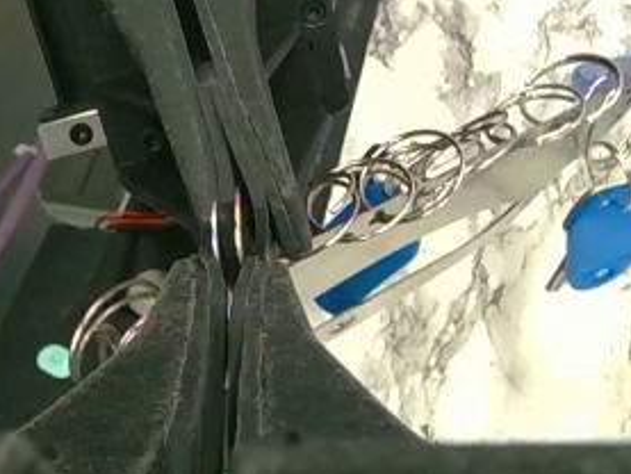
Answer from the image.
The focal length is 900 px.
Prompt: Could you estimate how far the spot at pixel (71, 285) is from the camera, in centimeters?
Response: 49.6 cm.

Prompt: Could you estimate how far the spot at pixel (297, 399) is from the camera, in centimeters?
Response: 8.8 cm.

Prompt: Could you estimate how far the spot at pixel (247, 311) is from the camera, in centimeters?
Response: 11.6 cm.

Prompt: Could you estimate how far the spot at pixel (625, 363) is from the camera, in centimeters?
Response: 45.8 cm.

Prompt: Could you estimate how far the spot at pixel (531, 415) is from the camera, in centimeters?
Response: 44.4 cm.

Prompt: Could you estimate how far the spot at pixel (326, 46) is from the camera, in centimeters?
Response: 21.3 cm.

